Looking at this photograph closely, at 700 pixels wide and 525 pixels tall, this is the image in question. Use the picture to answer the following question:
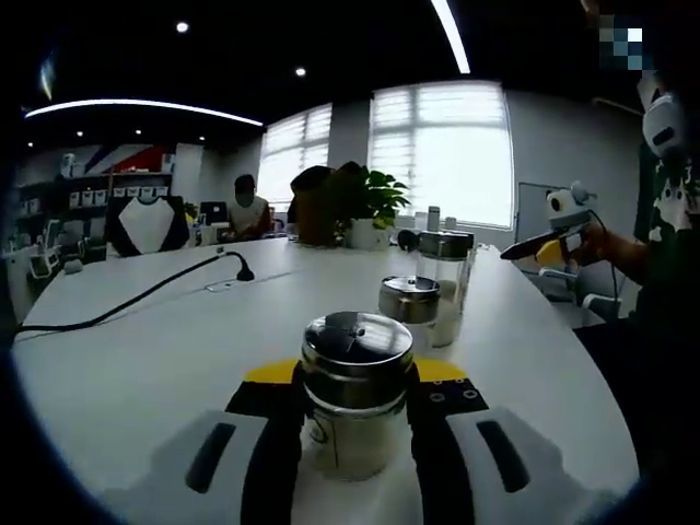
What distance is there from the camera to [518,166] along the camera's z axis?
1807mm

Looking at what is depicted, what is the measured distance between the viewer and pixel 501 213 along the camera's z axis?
2.007 meters

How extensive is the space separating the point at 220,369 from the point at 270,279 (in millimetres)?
301

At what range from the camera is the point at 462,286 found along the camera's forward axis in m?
0.221

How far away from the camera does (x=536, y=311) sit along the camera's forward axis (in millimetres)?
311

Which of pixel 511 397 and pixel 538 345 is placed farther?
pixel 538 345

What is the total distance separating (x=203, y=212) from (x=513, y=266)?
10.844 feet

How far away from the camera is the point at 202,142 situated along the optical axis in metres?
3.678

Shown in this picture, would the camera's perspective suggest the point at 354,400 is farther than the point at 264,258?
No

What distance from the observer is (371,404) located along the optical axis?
3.13 inches

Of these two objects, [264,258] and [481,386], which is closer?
[481,386]

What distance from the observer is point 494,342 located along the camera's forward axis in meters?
0.227

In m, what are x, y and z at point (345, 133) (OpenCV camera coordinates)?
(-0.165, -1.678, 2.731)

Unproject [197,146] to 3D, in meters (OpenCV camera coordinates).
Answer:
(-3.411, -2.435, 3.569)

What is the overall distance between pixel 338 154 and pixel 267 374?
3090mm

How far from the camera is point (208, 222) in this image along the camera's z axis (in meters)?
2.526

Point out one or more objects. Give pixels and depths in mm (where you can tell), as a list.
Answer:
- short bottle [409,310]: 142 mm
- white table [141,361]

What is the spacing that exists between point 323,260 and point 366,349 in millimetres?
610
